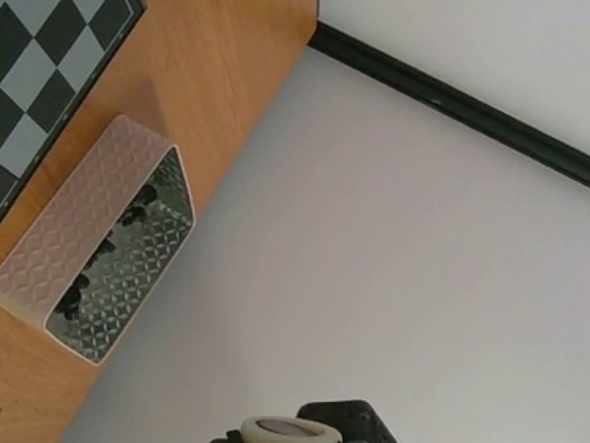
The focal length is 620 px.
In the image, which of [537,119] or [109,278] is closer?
[109,278]

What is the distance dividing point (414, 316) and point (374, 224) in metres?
0.136

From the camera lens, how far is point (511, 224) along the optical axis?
33.93 inches

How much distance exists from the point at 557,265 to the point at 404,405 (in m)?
0.285

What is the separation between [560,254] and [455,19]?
34.7cm

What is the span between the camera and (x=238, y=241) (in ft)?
2.791

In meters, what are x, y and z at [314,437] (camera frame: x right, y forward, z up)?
(0.003, 0.090, -0.032)

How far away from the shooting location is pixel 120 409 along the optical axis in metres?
0.788

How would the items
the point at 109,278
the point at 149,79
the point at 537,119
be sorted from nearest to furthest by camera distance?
the point at 149,79, the point at 109,278, the point at 537,119

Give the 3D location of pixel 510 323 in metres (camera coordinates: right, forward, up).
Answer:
(0.288, 0.824, -0.138)

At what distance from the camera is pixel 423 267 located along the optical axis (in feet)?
2.774

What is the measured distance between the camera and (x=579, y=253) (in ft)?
2.787

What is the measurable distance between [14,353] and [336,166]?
514 mm

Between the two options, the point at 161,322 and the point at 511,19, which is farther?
the point at 161,322

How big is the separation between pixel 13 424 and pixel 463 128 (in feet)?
2.267

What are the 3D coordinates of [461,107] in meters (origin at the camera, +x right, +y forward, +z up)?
(0.236, 0.889, 0.160)

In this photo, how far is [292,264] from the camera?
33.23 inches

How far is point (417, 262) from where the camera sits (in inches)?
33.34

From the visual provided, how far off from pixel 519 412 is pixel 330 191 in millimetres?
386

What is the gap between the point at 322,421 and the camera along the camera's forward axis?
125 mm

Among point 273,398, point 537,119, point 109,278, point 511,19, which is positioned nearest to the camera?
point 109,278

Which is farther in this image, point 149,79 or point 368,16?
point 368,16

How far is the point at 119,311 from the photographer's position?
576 millimetres
